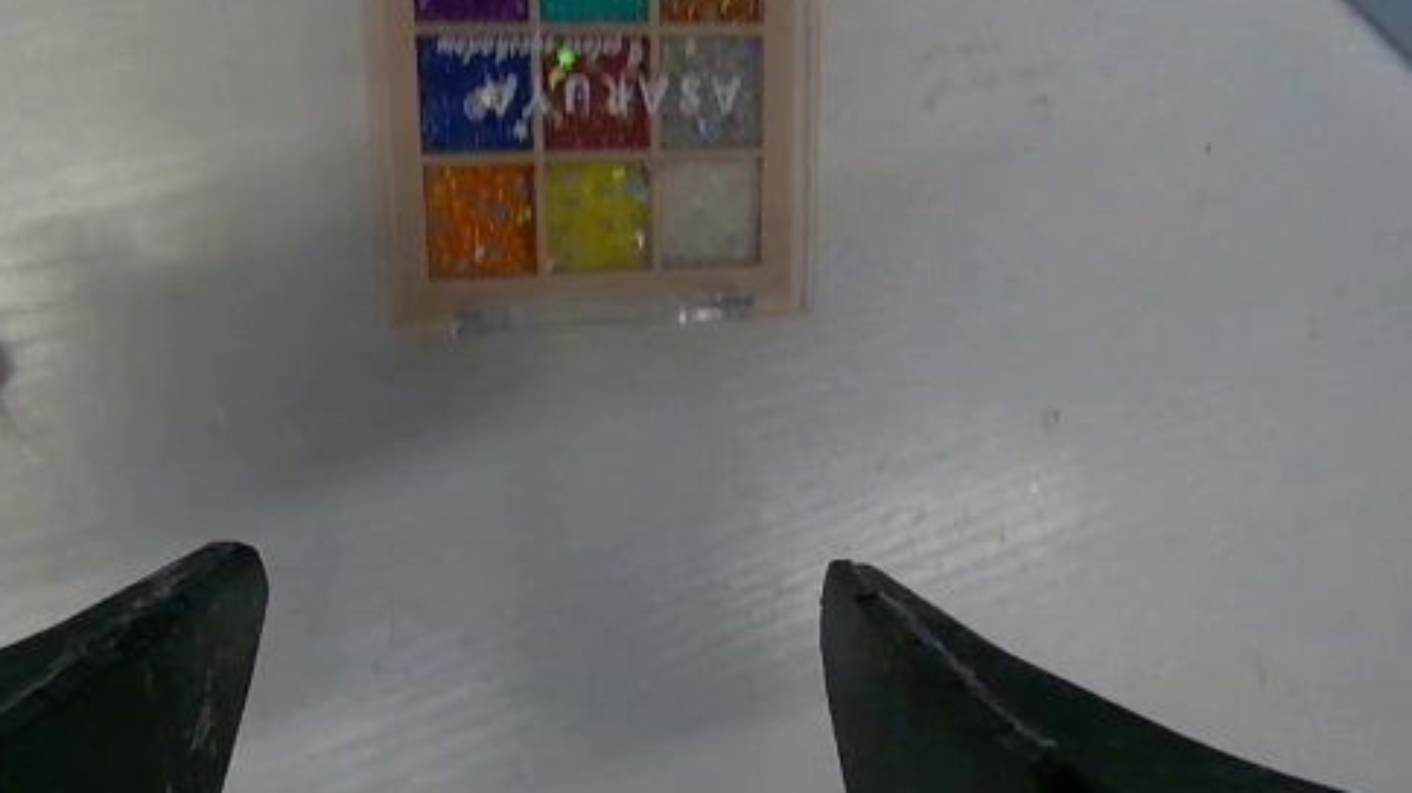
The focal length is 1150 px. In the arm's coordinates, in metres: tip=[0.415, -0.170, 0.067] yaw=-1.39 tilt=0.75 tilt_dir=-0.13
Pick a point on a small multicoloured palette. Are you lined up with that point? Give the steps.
Small multicoloured palette: pixel (590, 24)
Going straight down, the gripper lands at: (467, 504)
Gap right in the picture ≈ 0.019 m
Gap up in the picture ≈ 0.077 m
Picture right, in the arm's axes = (cos(yaw), sin(yaw)) = (cos(-1.39), sin(-1.39)) = (0.180, -0.984)
Picture up, in the arm's axes = (-sin(yaw), cos(yaw)) = (0.984, 0.180)
Move = gap right · picture right + gap up · picture up = 0.019 · (0.180, -0.984) + 0.077 · (0.984, 0.180) = (0.079, -0.005) m
Goal = tip + move = (0.415, -0.170) + (0.079, -0.005) = (0.494, -0.175) m
Length of the move = √(0.079² + (-0.005)²) = 0.079 m
Lined up (within 0.02 m)? 0.079 ≥ 0.02, so no
